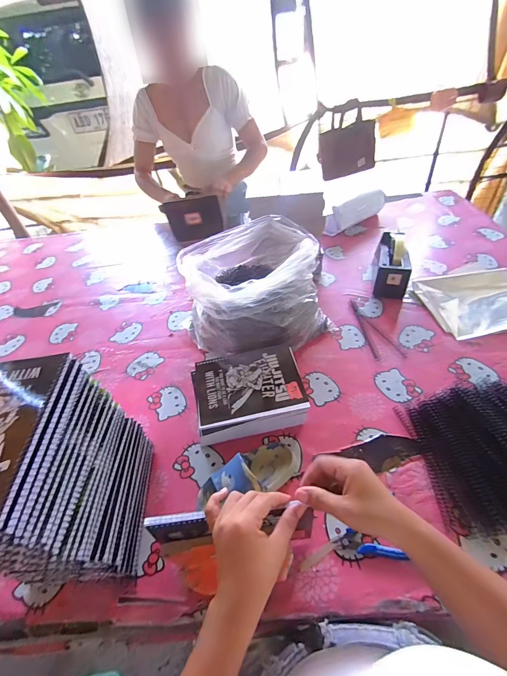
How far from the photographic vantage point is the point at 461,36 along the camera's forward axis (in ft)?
4.71

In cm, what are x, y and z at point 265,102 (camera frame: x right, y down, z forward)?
(6.0, -114.6, 151.7)

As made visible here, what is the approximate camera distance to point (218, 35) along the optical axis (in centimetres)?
140.4

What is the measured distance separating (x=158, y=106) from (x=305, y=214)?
77.6 centimetres

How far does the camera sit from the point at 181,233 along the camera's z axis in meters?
1.10

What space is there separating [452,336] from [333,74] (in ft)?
5.13

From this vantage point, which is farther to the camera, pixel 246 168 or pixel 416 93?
pixel 416 93

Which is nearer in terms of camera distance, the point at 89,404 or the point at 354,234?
the point at 89,404

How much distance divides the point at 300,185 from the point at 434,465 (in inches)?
64.03

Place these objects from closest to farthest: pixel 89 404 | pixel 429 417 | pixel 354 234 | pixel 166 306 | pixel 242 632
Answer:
pixel 242 632, pixel 89 404, pixel 429 417, pixel 166 306, pixel 354 234

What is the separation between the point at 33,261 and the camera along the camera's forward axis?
44.53 inches

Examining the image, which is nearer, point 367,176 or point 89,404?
point 89,404

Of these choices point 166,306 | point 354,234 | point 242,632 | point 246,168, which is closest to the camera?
point 242,632

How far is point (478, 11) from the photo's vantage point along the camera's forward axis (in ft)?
4.58

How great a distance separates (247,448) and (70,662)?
104.6 centimetres

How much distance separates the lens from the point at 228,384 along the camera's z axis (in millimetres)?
599

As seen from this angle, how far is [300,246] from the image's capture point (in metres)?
0.69

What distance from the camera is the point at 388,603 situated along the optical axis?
41.0cm

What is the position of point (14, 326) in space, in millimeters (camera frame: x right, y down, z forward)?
(-689, -33, 897)

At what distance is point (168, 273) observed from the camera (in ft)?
3.28

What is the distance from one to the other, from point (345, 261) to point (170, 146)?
2.798 ft

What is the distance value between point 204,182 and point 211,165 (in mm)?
72

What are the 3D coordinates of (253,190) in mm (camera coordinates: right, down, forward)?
(-1, -833, 1758)
